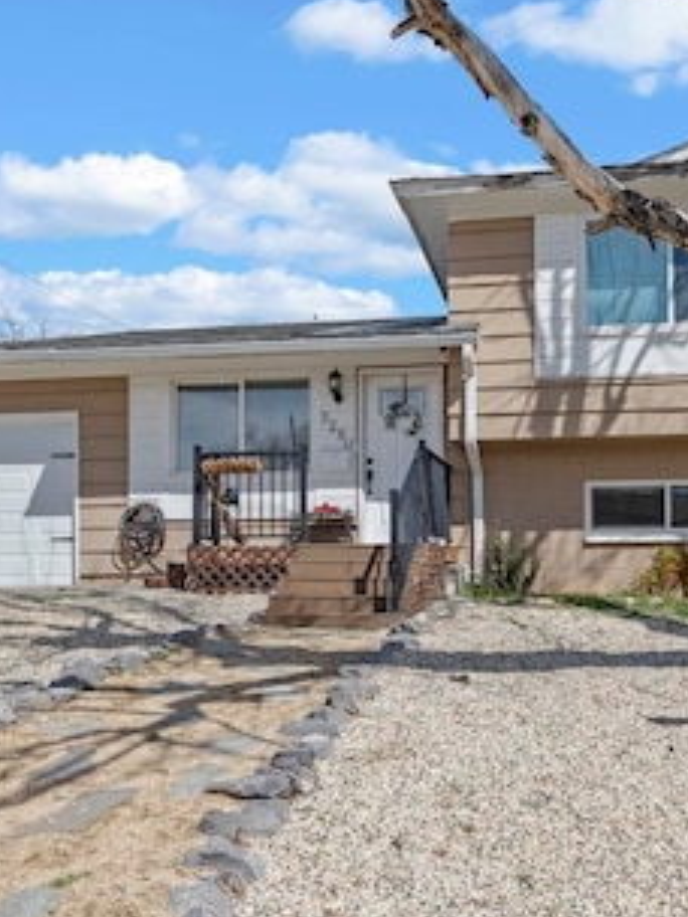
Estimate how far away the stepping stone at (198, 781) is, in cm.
407.4
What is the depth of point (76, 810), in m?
3.79
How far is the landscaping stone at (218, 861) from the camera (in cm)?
332.0
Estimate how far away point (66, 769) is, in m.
4.28
